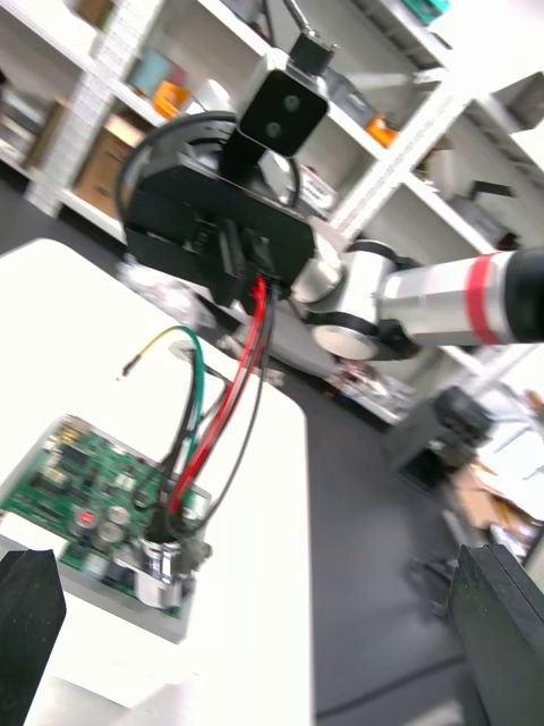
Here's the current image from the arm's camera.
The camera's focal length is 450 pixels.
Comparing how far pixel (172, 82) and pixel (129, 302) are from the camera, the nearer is pixel (129, 302).
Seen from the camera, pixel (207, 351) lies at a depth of 3.4 feet.
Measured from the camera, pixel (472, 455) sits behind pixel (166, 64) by 1.5 feet.
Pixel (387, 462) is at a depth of 9.7 feet.
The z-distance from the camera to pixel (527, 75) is 8.2 feet.
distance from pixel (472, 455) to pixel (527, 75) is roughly 7.3 feet
